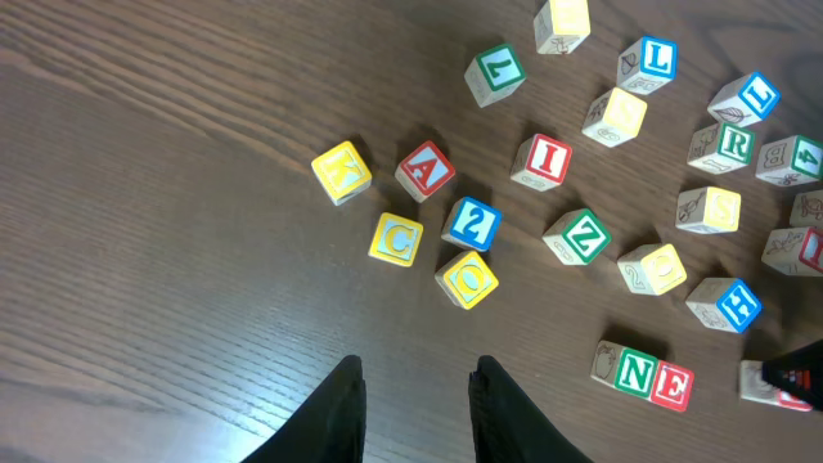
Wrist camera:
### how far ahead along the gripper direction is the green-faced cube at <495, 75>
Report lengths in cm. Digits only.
24.6

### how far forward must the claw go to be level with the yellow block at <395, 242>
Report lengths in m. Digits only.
0.175

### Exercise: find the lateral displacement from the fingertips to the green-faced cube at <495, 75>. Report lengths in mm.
right 58

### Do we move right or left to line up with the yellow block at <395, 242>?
left

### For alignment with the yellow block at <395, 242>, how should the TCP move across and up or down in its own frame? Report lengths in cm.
left 1.2 and down 5.6

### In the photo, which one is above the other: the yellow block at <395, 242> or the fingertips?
the yellow block at <395, 242>

